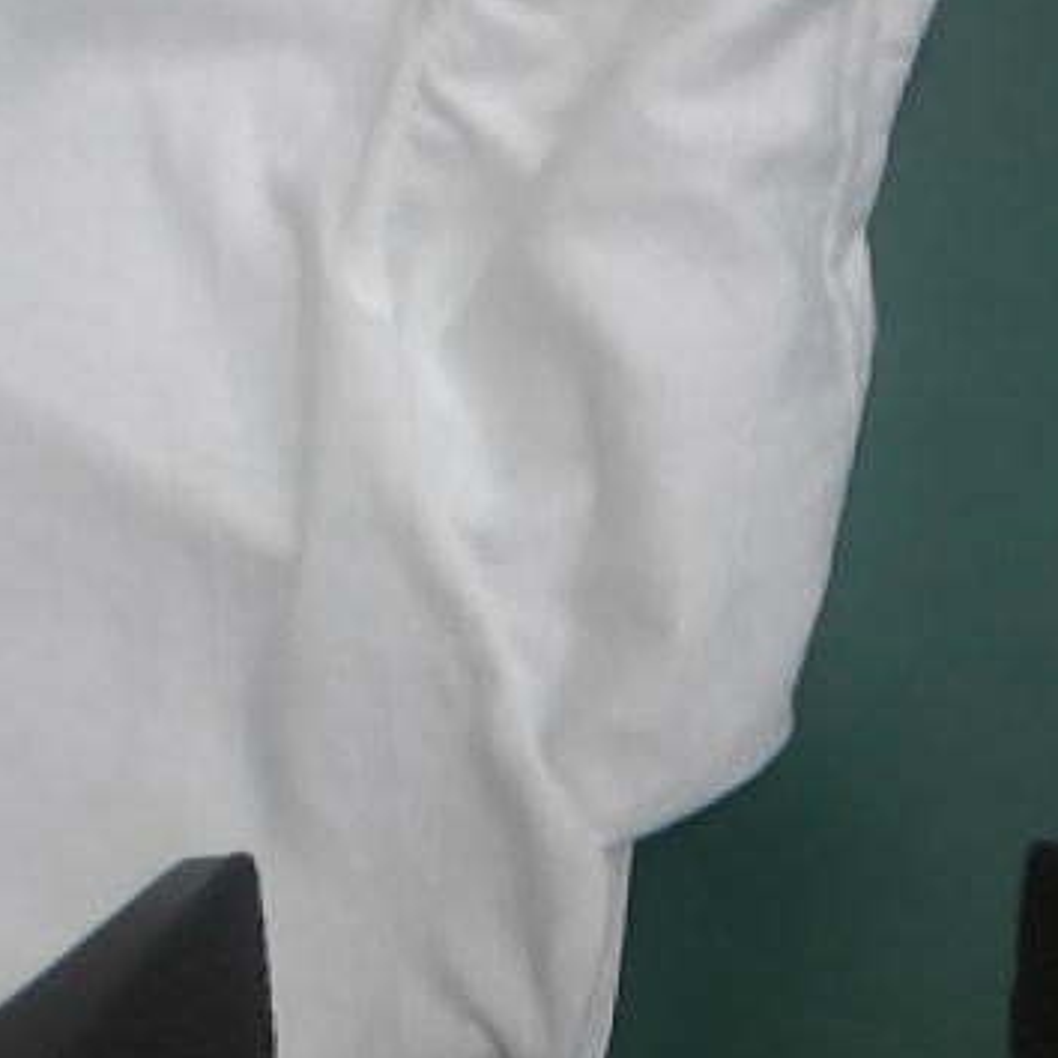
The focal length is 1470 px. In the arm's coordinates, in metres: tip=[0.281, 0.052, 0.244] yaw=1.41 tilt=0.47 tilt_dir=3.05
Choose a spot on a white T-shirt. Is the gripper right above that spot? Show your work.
White T-shirt: pixel (264, 369)
Spot straight below the gripper: (640, 836)
Offset right in the image ≈ -0.074 m
Offset up in the image ≈ 0.087 m
Image right, in the arm's axes = (cos(yaw), sin(yaw)) = (cos(1.41), sin(1.41)) = (0.160, 0.987)
Image up, in the arm's axes = (-sin(yaw), cos(yaw)) = (-0.987, 0.160)
Move = offset right × image right + offset up × image up = -0.074 × (0.160, 0.987) + 0.087 × (-0.987, 0.160) = (-0.098, -0.059) m
Goal = tip + move = (0.281, 0.052) + (-0.098, -0.059) = (0.183, -0.007) m
Distance to move = √((-0.098)² + (-0.059)²) = 0.114 m
Lined up (within 0.02 m)? 0.114 ≥ 0.02, so no
